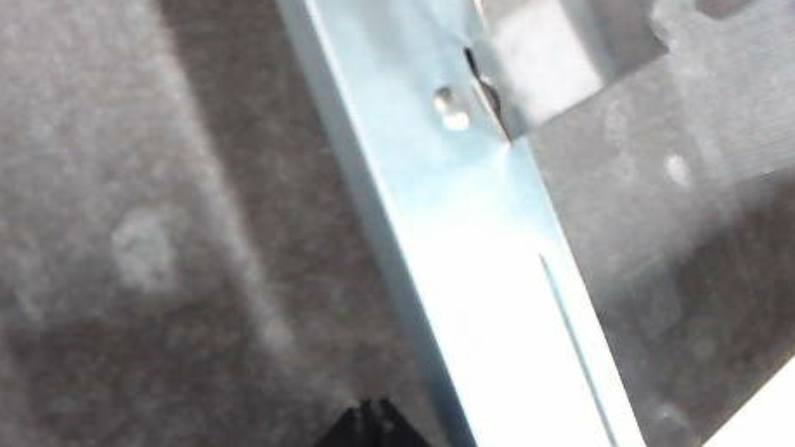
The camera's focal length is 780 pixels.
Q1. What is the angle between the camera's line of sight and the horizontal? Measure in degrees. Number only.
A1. 51

